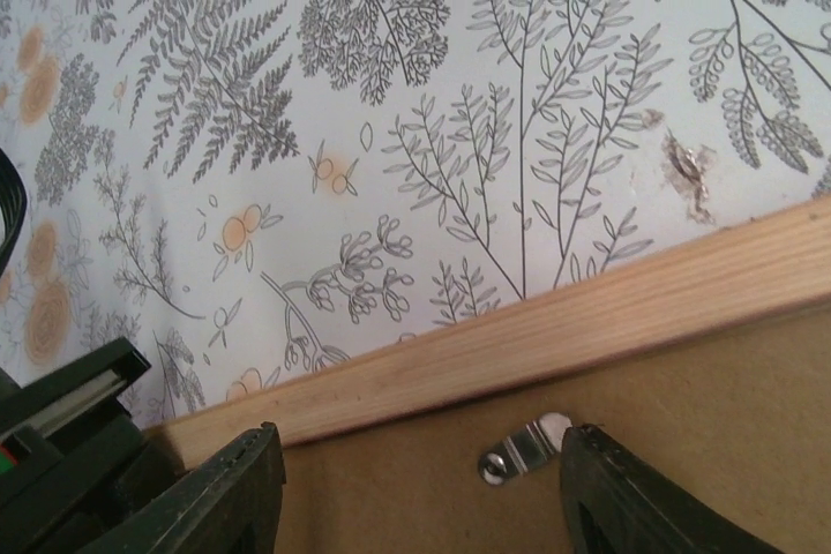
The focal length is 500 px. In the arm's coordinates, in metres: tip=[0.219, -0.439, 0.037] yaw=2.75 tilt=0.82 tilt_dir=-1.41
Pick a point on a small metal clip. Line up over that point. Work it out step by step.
Small metal clip: pixel (519, 455)
Spot straight below the gripper: (471, 445)
Error right in the picture ≈ 0.012 m
Error up in the picture ≈ -0.001 m
Picture right, in the arm's axes = (cos(yaw), sin(yaw)) = (cos(2.75), sin(2.75)) = (-0.924, 0.382)
Picture up, in the arm's axes = (-sin(yaw), cos(yaw)) = (-0.382, -0.924)
Move = error right × picture right + error up × picture up = 0.012 × (-0.924, 0.382) + (-0.001) × (-0.382, -0.924) = (-0.011, 0.006) m
Goal = tip + move = (0.219, -0.439) + (-0.011, 0.006) = (0.208, -0.433) m
Distance to move = √((-0.011)² + 0.006²) = 0.013 m
Already lined up (within 0.02 m)? 0.013 < 0.02, so yes
